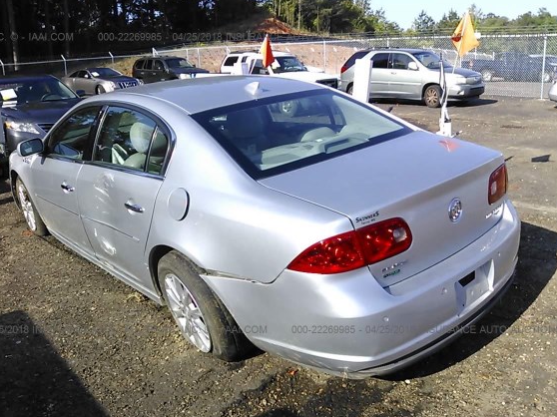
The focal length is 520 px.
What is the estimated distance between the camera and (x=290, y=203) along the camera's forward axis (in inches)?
100

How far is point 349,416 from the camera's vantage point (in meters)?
2.67

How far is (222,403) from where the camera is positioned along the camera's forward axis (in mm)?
2861

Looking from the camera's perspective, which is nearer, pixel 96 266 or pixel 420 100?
pixel 96 266

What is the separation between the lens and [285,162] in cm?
299

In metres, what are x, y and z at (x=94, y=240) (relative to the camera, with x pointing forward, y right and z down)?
(4.02, -1.40, 0.25)

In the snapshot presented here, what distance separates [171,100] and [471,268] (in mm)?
2151

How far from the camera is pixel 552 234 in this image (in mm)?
4802

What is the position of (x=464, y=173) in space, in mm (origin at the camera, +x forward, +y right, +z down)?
(2841, 1012, -192)

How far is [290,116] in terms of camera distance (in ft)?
11.4

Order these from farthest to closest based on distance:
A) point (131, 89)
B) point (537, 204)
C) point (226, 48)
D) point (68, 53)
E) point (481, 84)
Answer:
point (68, 53), point (226, 48), point (481, 84), point (537, 204), point (131, 89)

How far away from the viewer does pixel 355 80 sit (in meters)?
6.93

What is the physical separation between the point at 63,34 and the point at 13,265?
1872 inches

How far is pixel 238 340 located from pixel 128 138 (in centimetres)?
164

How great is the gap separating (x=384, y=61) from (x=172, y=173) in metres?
14.6

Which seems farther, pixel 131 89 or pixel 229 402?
pixel 131 89

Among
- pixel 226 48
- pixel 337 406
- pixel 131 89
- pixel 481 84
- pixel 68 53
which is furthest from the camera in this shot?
pixel 68 53

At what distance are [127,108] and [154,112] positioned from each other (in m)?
0.38

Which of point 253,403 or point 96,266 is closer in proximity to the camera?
point 253,403

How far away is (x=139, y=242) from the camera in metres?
3.38

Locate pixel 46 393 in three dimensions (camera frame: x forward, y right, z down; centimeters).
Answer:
(304, -134, 107)

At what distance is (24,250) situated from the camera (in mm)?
5226

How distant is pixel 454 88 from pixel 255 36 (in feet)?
142
